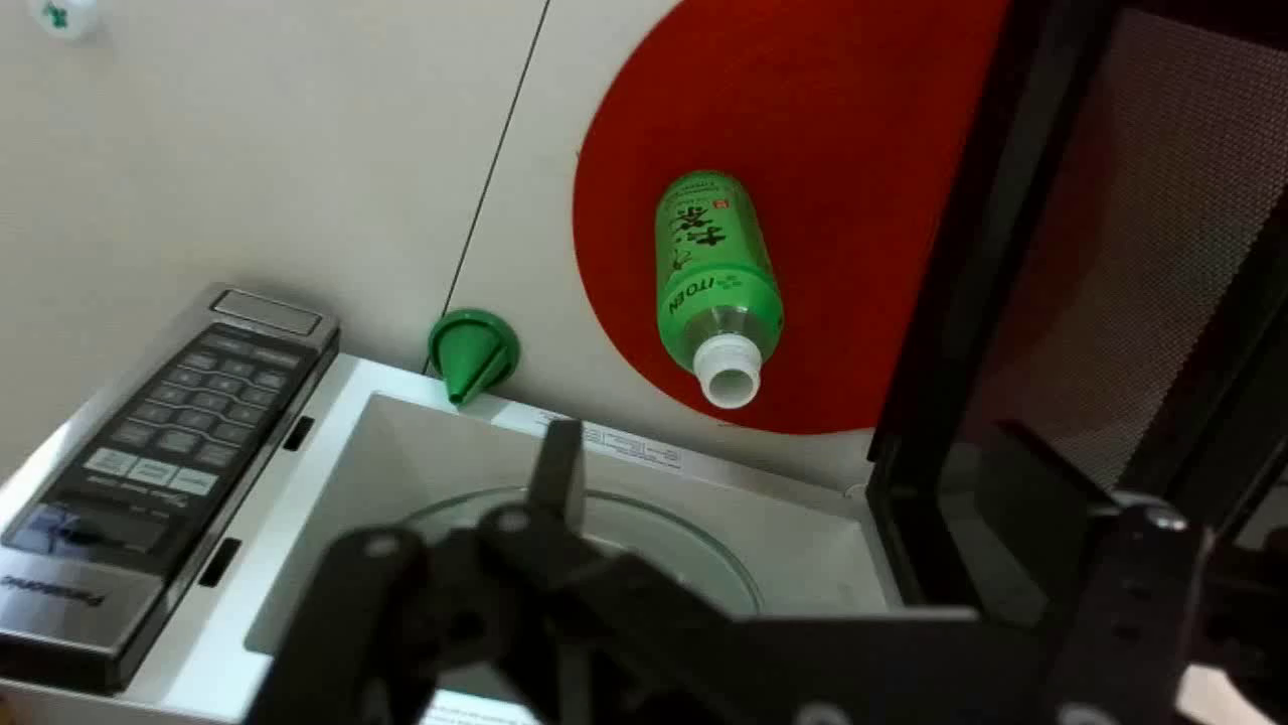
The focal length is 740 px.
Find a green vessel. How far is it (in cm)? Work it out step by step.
Pixel: (717, 288)
Opposite edges: (658, 291), (777, 288)
Size in pixels = sqrt((777 - 658)^2 + (291 - 288)^2) = 119 px
Real size ≈ 6.2 cm
Depth = focal length * real size / size in pixels = 740 * 6.2 / 119 = 38.6 cm
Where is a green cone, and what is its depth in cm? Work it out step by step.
Pixel: (471, 335)
Opposite edges: (448, 314), (493, 384)
Size in pixels = sqrt((493 - 448)^2 + (384 - 314)^2) = 83 px
Real size ≈ 6.2 cm
Depth = focal length * real size / size in pixels = 740 * 6.2 / 83 = 55.3 cm
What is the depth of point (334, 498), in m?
0.478
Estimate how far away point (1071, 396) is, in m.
0.434
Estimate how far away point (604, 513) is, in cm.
59.6
